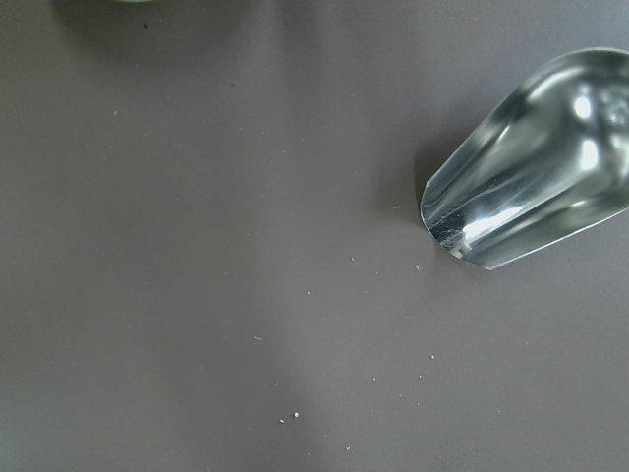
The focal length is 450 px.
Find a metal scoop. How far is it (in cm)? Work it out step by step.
Position in the image: (531, 198)
Edges: (508, 97), (570, 235)
Apparent span = √((570 - 508)² + (235 - 97)²) = 151 px
Real span ≈ 9.7 cm
Depth = focal length × real span / apparent span = 450 × 9.7 / 151 = 28.9 cm
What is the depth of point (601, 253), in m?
0.30
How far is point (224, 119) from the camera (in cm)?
29.4
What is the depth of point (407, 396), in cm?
31.6
